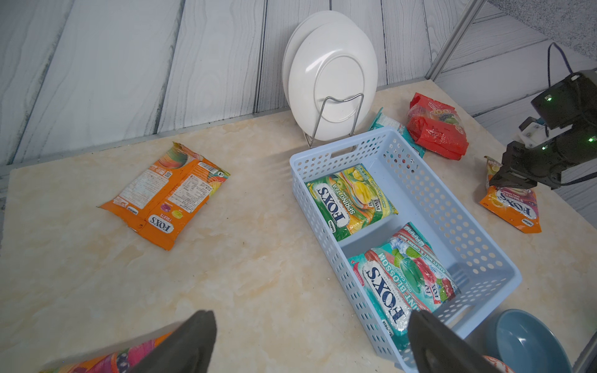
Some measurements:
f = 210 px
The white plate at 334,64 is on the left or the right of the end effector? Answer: right
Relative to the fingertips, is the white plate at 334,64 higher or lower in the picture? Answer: higher
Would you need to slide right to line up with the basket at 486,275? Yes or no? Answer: yes
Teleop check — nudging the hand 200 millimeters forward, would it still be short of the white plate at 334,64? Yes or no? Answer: yes
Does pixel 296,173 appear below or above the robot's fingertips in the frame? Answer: above
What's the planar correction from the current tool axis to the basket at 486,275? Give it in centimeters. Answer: right by 31.6, then down by 19.0
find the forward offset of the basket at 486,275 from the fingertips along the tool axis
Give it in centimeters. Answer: 20.4
